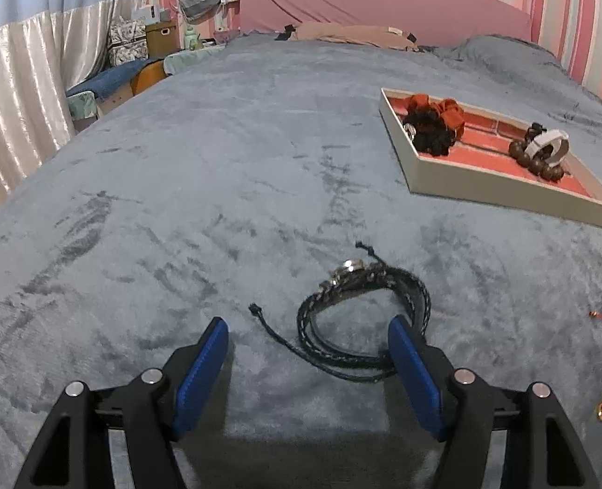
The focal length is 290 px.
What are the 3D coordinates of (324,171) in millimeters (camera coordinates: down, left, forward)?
(-66, -21, 252)

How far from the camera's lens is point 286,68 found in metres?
0.609

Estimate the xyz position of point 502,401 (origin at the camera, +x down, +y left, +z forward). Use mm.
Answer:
(47, -60, 61)

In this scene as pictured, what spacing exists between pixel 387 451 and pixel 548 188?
263 millimetres

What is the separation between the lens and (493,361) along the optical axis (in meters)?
0.122

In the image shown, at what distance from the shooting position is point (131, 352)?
0.126 metres

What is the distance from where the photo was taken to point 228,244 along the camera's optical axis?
185mm

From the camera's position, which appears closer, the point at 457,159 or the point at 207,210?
the point at 207,210

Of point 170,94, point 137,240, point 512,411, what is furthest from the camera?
point 170,94

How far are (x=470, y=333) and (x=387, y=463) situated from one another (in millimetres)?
84

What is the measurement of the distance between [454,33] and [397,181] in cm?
182.9

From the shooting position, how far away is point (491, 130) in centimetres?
37.5

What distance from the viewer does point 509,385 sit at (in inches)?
4.33

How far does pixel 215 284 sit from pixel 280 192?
0.322ft

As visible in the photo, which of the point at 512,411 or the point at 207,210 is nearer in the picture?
the point at 512,411

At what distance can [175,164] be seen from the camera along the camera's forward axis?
264mm

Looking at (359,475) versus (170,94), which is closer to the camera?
(359,475)

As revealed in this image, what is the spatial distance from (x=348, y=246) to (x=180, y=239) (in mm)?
115

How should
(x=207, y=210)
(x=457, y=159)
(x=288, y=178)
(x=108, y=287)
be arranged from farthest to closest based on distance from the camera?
(x=457, y=159) → (x=288, y=178) → (x=207, y=210) → (x=108, y=287)

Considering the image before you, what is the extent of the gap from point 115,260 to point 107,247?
0.062 feet

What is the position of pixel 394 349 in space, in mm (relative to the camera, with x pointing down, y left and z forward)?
(43, -38, 107)

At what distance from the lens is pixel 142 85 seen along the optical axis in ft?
4.505

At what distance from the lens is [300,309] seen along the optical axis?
145mm
